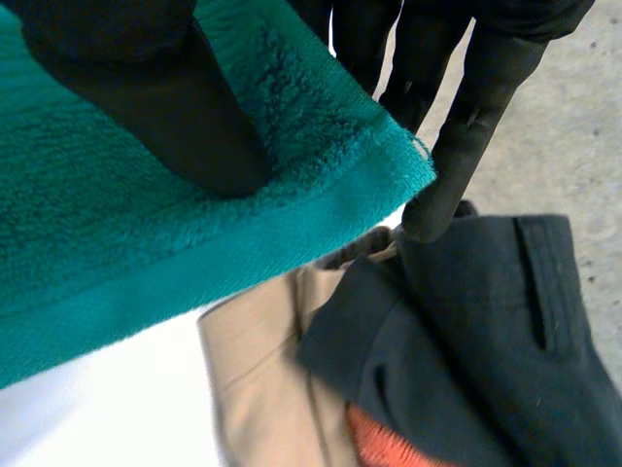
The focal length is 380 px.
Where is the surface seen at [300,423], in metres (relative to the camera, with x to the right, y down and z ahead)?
(-0.003, 0.092, 0.182)

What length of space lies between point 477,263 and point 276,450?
12.2 cm

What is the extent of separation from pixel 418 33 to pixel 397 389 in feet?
0.456

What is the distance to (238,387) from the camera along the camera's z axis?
0.575ft

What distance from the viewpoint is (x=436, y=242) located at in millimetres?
172

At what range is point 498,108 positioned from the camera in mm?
125

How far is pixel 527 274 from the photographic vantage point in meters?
0.152

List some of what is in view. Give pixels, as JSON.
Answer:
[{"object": "green towel", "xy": [126, 252]}]

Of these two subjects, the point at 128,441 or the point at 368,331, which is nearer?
the point at 128,441

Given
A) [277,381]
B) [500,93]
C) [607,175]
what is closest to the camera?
[500,93]

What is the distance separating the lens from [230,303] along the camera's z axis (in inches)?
7.30

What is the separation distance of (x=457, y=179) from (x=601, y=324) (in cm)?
53.8

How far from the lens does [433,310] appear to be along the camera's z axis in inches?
6.83

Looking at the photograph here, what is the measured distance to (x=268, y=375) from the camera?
181 millimetres

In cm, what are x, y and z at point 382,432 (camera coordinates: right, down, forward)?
(3.3, 8.9, 16.8)

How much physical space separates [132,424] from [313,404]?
8.3 centimetres

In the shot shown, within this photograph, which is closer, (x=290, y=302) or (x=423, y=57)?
(x=423, y=57)

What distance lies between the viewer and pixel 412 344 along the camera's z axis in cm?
17.3
